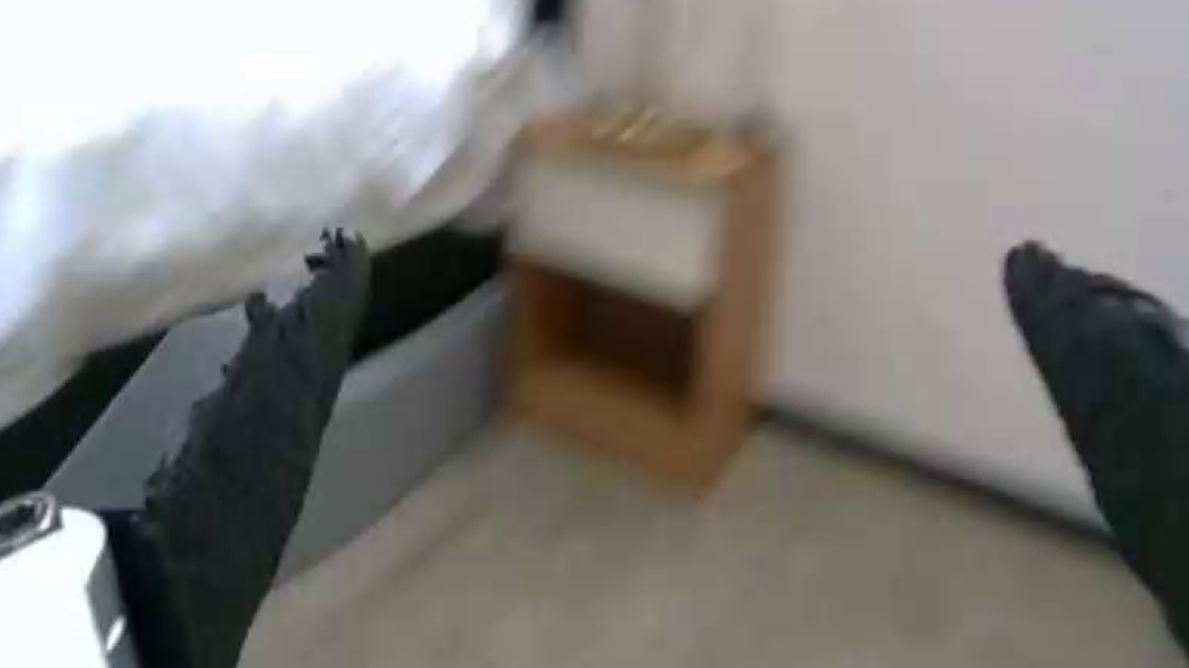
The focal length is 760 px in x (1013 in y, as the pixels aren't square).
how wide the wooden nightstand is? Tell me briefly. Best guess: 0.48 m.
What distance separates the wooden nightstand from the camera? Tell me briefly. Depth: 1.26 m.
